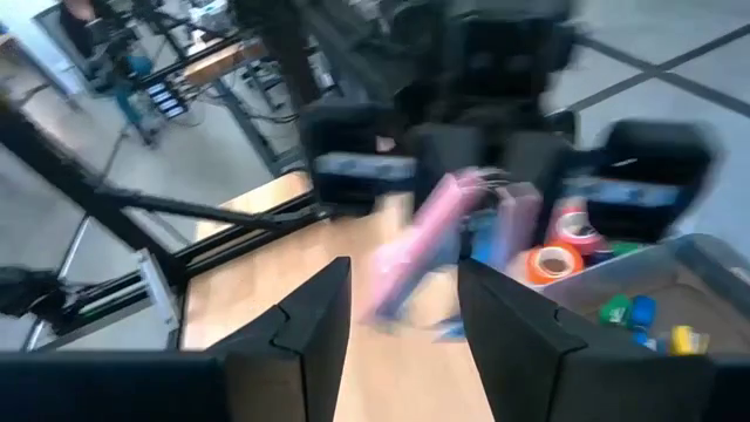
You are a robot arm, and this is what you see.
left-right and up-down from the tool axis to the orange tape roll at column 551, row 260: The gripper should go 22 centimetres right and 18 centimetres down.
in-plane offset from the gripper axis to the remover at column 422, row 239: Right 0 centimetres, up 1 centimetre.
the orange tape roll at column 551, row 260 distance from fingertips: 44 centimetres.
